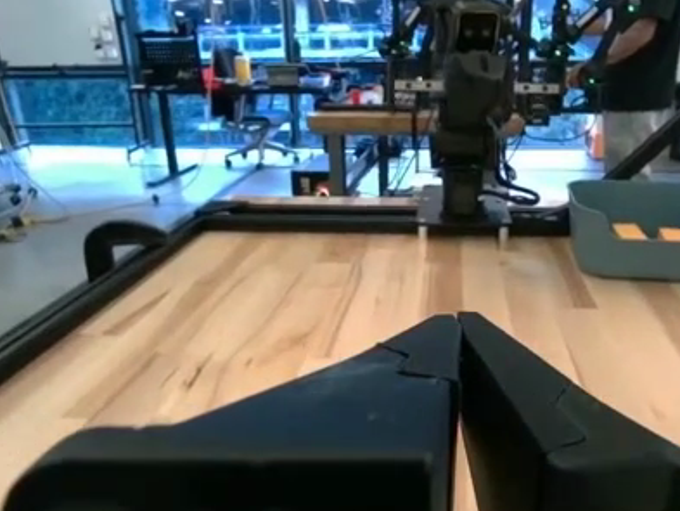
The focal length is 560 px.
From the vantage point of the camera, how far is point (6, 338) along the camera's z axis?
0.507m

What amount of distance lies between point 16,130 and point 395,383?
572.3cm

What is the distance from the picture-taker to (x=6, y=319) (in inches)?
103.73

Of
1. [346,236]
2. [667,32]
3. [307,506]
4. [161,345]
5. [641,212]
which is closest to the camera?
[307,506]

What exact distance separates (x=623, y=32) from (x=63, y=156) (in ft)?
15.485

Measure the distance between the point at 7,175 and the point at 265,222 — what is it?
474.3 cm

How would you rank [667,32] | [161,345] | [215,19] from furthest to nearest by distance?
[215,19] → [667,32] → [161,345]

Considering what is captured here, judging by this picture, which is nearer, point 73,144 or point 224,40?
point 224,40

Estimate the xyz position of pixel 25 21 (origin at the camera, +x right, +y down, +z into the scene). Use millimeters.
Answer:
(-2511, -1883, 4717)

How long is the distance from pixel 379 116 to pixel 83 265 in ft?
6.629

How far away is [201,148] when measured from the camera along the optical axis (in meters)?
5.102

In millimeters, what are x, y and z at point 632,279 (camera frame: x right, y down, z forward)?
(322, 27, 586)

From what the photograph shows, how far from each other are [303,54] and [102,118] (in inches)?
72.35

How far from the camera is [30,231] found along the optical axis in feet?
12.523

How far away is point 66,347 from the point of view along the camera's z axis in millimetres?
522

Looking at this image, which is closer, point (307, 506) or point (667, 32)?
point (307, 506)

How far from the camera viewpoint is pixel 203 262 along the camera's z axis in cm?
70.7

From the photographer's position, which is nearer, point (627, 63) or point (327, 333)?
point (327, 333)

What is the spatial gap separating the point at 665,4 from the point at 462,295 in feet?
6.177

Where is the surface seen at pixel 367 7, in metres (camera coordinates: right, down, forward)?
(0.229, -1.980, 4.424)

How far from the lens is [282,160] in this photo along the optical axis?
510.0 centimetres

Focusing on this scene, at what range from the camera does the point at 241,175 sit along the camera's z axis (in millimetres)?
4837

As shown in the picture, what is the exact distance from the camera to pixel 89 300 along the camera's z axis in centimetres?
58.6
